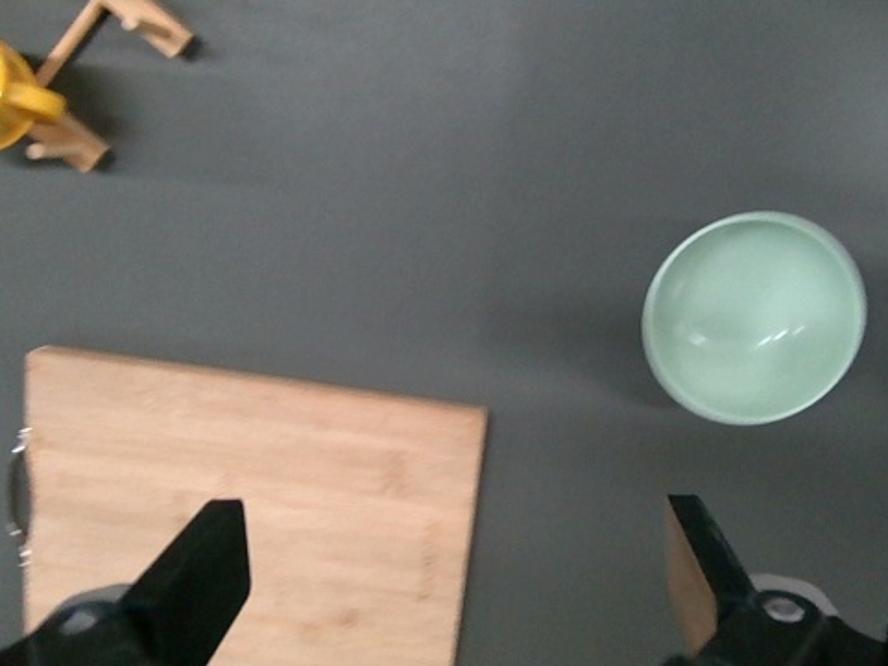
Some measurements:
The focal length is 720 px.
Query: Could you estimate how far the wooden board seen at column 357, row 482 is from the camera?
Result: 51.5 centimetres.
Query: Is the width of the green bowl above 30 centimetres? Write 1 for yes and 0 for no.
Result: 0
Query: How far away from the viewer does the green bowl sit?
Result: 48.4 centimetres.
